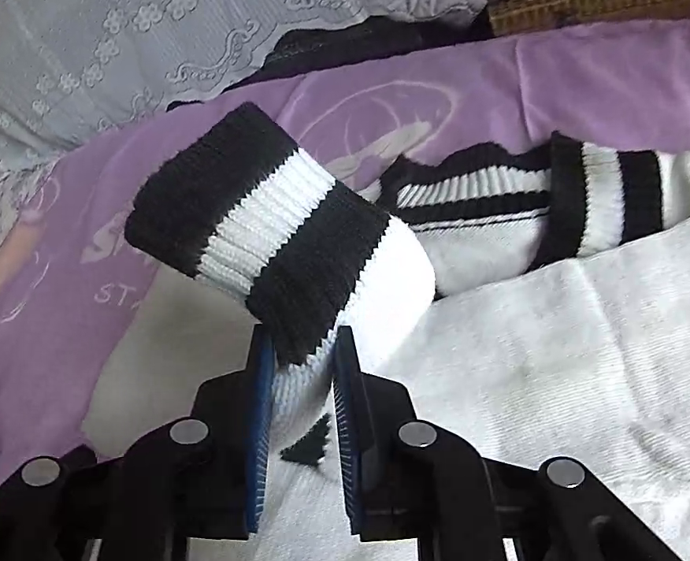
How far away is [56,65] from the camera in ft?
2.15

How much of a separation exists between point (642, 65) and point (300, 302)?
31.0 cm

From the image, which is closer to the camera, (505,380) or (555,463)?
(555,463)

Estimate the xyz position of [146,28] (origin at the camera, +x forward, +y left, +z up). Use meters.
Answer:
(0.593, 0.287, 0.361)

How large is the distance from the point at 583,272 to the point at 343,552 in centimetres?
16.5

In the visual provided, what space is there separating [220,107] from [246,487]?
0.56 metres

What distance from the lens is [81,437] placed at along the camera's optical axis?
276 millimetres

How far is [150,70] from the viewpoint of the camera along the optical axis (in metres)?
0.65

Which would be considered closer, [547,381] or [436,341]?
[547,381]

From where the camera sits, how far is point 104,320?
13.90 inches

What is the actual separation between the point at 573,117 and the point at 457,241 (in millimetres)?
119

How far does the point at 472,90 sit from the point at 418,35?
25.1cm

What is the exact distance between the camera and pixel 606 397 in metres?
0.17

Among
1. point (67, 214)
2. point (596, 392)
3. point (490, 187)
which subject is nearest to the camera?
point (596, 392)

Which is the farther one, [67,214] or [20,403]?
[67,214]

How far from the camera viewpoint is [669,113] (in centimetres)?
24.3

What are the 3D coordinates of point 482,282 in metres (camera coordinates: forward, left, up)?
(0.252, -0.073, -0.002)

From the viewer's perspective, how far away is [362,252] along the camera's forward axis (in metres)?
0.13

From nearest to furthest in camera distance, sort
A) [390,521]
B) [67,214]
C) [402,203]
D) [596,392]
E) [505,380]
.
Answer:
[390,521] → [596,392] → [505,380] → [402,203] → [67,214]

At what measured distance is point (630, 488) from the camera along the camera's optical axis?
14.5 centimetres

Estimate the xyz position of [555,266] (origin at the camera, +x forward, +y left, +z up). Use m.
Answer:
(0.225, -0.104, 0.004)

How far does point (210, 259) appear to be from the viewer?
0.11 meters

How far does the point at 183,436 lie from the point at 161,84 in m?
0.72
